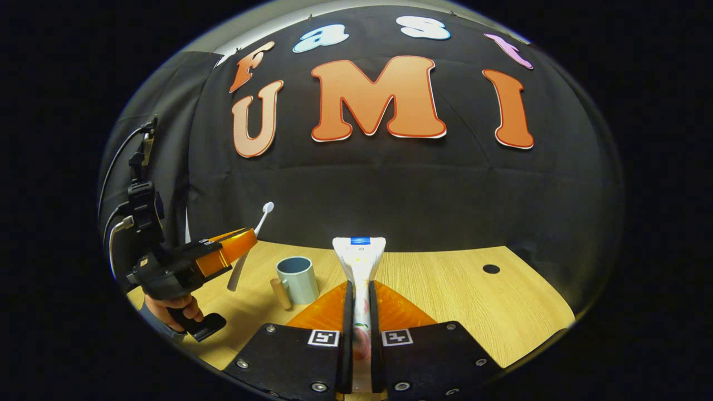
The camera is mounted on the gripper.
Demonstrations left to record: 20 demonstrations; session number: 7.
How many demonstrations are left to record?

20 demonstrations

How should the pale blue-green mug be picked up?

By its handle, kept upright

depth from camera for the desktop at pixel <473, 312>
Reply in plain English.

The camera is 9.7 in from the desktop at pixel <473, 312>.

How far is the desktop at pixel <473, 312> to the pale blue-green cup at pixel <298, 278>? Reply in plain English.

It comes to 14.4 in.

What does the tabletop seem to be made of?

Light-coloured wood

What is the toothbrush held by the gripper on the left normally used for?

It is used for cleaning teeth.

Quick one: pixel <235, 140> or the white toothpaste tube at pixel <360, 259>, which is farther out from the camera? Reply in plain English.

The farther one is pixel <235, 140>.

